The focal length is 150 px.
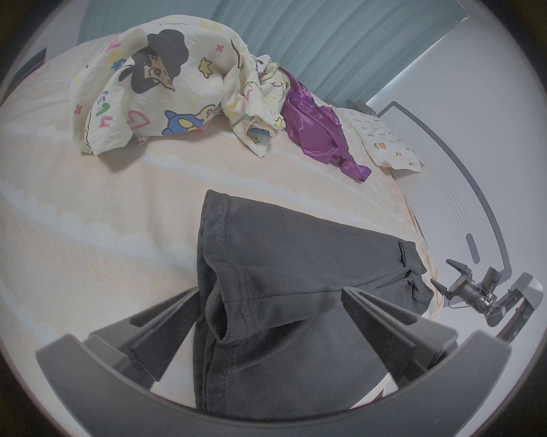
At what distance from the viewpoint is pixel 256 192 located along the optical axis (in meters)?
0.14

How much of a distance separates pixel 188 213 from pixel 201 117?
0.09 m

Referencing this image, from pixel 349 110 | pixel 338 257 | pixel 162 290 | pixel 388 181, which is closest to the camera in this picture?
pixel 162 290

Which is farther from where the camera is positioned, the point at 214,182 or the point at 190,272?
the point at 214,182

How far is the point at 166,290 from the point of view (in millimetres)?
71

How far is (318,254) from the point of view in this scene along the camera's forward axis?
13.9 cm

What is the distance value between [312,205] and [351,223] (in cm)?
8.8

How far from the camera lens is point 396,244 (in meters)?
0.28

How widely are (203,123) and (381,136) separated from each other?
3.361 feet

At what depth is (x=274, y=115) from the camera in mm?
195

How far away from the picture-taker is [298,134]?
228mm

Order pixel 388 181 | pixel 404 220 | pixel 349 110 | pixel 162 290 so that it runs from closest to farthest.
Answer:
pixel 162 290
pixel 404 220
pixel 388 181
pixel 349 110

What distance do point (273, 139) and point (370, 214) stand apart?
0.25 metres

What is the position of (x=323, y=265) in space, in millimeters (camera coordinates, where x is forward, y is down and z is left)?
(139, 47, -50)

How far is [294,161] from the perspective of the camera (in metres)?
0.21

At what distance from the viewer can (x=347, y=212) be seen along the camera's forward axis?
22.8cm

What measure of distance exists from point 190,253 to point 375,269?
9.08 inches

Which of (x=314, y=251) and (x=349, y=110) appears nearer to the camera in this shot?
(x=314, y=251)

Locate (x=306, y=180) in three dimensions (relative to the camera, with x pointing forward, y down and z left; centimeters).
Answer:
(20.3, -5.4, -4.8)

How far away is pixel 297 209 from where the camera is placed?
0.16 meters

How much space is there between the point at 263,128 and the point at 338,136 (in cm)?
18.0

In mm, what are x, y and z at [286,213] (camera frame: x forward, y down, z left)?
(136, -4, -12)

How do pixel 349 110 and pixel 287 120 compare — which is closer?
pixel 287 120
